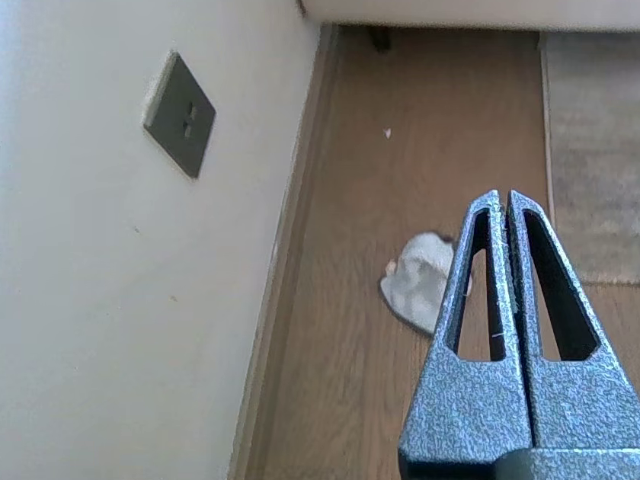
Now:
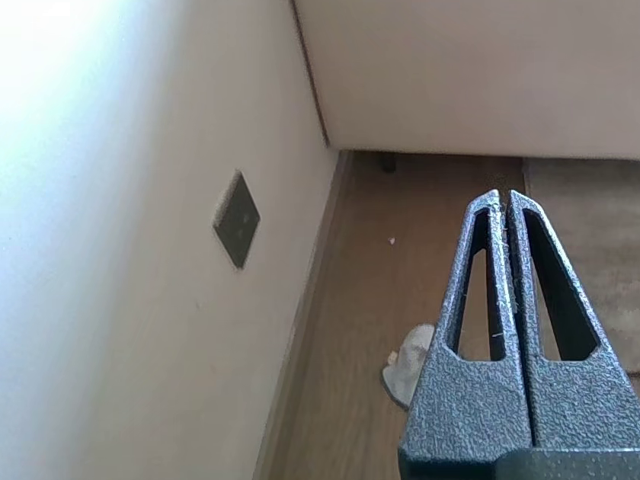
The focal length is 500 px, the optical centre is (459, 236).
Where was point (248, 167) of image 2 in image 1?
[188, 47]
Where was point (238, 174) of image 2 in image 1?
[174, 57]
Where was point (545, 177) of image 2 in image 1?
[566, 54]
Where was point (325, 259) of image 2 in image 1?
[311, 156]
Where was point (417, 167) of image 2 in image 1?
[415, 44]
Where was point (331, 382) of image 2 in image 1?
[325, 295]
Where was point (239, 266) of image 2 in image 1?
[192, 174]
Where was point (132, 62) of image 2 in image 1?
out of view
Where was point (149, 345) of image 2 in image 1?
[62, 290]
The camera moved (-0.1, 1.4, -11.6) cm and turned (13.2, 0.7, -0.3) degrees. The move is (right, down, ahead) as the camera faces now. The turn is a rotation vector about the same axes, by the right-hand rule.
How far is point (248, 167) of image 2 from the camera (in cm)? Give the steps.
In image 1: (188, 47)
Lens distortion: small
Corrected for the turn = (188, 47) rotated by (-13.2, -0.7, 0.3) degrees = (196, 168)
Shift in x = 196 - 248 = -52 px
Pixels from centre = 196 - 459 = -263 px
Depth = (focal length × move right - pixels from centre × move ahead) / shift = (500 × (-0.1) - (-263) × (-11.6)) / (-52) = (-50 - 3050.8) / (-52) = -3100.8 / (-52) = 59.6 cm
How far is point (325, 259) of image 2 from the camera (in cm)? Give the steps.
In image 1: (311, 156)
Lens distortion: small
Corrected for the turn = (311, 156) rotated by (-13.2, -0.7, 0.3) degrees = (306, 271)
Shift in x = 306 - 325 = -19 px
Pixels from centre = 306 - 459 = -153 px
Depth = (focal length × move right - pixels from centre × move ahead) / shift = (500 × (-0.1) - (-153) × (-11.6)) / (-19) = (-50 - 1774.8) / (-19) = -1824.8 / (-19) = 96.0 cm
